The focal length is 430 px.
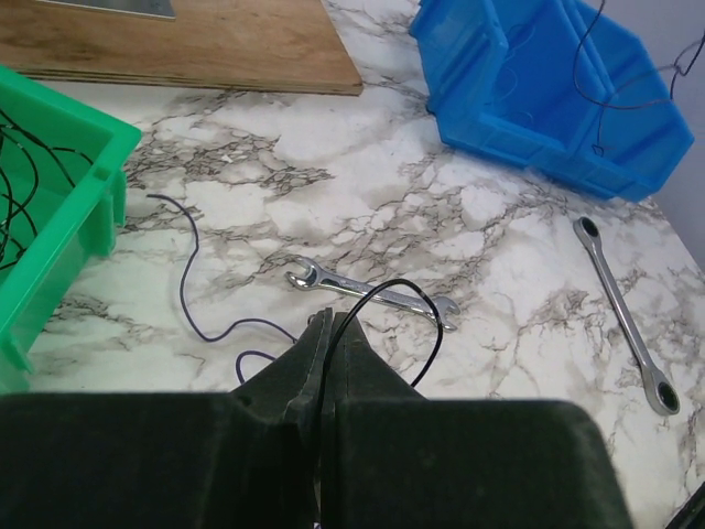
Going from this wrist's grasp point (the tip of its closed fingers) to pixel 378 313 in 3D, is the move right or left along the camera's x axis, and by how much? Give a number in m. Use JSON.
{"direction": "right", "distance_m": 0.024}

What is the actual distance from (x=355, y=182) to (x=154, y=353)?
218 mm

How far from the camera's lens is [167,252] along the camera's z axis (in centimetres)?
27.9

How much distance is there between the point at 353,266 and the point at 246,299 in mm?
91

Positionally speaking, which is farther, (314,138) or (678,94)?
(678,94)

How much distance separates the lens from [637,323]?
485mm

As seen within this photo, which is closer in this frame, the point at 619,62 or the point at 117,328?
the point at 117,328

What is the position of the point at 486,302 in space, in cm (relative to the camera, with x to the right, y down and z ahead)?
(11.9, 3.0, 39.1)

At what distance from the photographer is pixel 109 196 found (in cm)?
21.0

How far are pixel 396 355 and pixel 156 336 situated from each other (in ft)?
0.540

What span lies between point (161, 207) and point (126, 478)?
0.290 m

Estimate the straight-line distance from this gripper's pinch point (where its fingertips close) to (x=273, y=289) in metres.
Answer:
0.160

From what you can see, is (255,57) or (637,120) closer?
(255,57)

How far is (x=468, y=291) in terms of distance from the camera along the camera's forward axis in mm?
387

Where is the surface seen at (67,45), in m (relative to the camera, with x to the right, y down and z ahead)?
(-0.201, -0.157, 0.299)

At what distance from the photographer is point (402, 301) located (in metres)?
0.344

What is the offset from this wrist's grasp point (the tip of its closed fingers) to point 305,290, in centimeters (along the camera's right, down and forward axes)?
(-2.9, -0.4, 16.2)

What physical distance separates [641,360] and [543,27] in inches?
16.06

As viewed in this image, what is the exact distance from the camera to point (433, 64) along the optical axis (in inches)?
19.63

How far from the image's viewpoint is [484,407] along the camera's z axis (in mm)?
33

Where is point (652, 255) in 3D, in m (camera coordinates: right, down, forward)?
(0.401, -0.020, 0.577)

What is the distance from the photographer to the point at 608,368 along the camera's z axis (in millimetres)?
428

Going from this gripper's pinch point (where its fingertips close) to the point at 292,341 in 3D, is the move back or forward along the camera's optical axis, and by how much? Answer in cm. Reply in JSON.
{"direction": "forward", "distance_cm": 14.1}

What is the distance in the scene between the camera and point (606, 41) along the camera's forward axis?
1.975 ft

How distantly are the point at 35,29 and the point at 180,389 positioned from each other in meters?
0.266

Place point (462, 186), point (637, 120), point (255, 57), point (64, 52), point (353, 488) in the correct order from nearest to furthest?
point (353, 488) < point (64, 52) < point (255, 57) < point (462, 186) < point (637, 120)

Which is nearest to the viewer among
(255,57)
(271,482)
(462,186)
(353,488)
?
(353,488)
